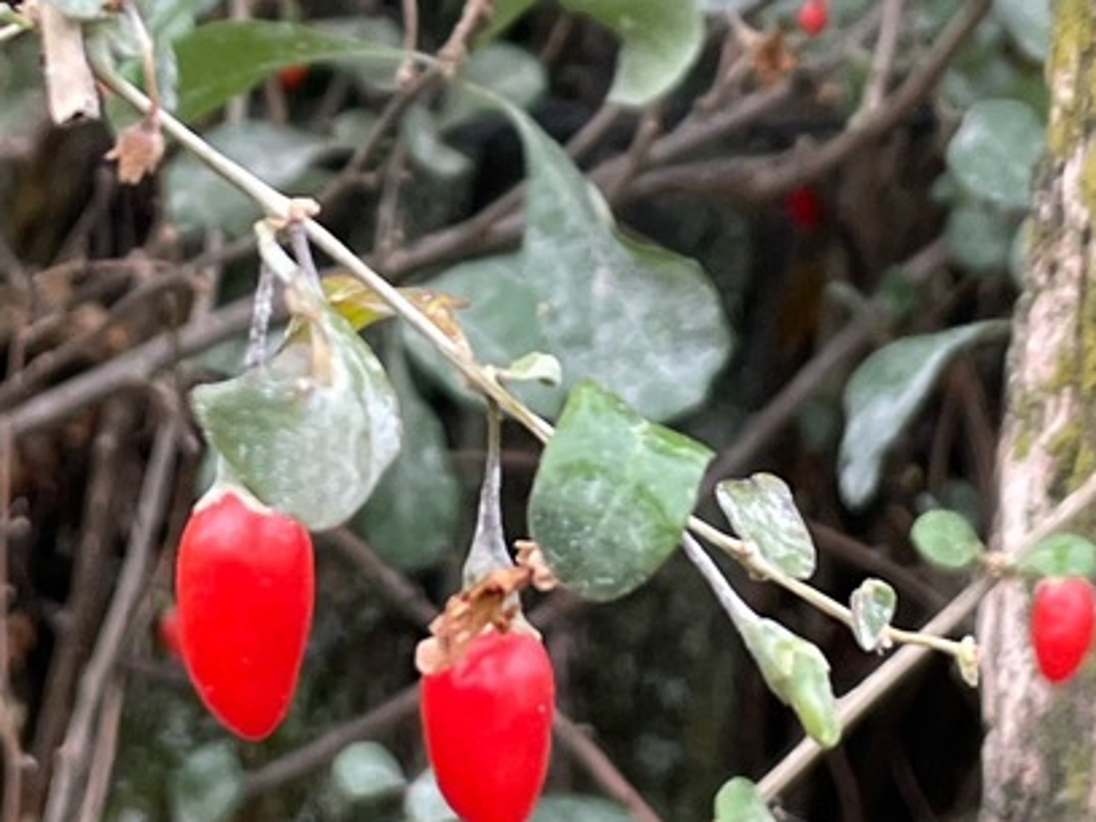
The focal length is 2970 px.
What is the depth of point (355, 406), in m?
0.208
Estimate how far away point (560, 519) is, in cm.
21.4
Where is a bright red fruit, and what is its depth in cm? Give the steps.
Position in the image: (245, 608)
Opposite edges: (240, 492), (251, 737)
Apparent size = √((251 − 240)² + (737 − 492)²) = 245 px
Physical size ≈ 1.8 cm
Distance from the camera = focal length × physical size ÷ apparent size = 2970 × 1.8 ÷ 245 = 21.8 cm
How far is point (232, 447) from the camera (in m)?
0.208
